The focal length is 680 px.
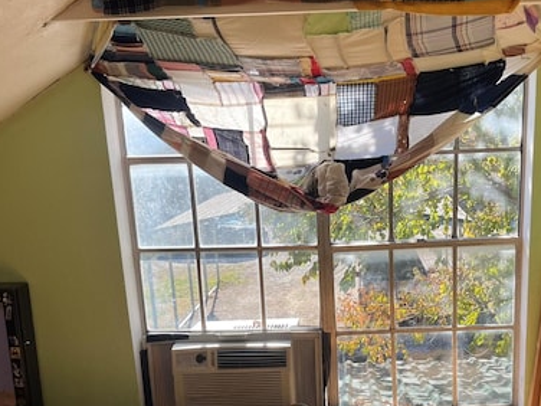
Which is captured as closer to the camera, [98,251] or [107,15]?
[107,15]

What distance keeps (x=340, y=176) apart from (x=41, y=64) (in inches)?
45.5

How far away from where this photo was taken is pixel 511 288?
115 inches

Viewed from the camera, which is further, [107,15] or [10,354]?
[10,354]

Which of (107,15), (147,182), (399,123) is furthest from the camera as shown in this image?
(147,182)

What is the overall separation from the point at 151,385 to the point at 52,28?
63.0 inches

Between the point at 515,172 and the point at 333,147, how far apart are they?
33.3 inches

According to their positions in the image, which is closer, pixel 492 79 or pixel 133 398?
pixel 492 79

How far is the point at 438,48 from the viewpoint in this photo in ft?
7.61

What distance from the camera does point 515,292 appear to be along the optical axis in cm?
291

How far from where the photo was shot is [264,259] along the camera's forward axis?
119 inches

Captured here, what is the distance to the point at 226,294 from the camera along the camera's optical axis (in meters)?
3.08

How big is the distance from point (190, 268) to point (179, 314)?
227mm

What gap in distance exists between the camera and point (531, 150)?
8.94ft

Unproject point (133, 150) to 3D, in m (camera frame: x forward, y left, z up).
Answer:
(3.02, 0.59, 0.22)

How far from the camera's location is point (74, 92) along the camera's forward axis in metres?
2.89

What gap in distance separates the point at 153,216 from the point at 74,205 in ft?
1.09

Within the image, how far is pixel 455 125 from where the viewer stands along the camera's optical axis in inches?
97.5

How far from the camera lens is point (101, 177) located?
2.93 metres

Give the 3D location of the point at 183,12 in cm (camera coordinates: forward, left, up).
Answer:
(203, 25, 55)

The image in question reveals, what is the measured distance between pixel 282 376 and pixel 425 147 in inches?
46.3

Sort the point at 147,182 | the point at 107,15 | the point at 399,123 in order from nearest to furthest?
the point at 107,15
the point at 399,123
the point at 147,182

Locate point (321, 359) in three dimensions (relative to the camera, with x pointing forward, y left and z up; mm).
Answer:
(2988, -228, -697)
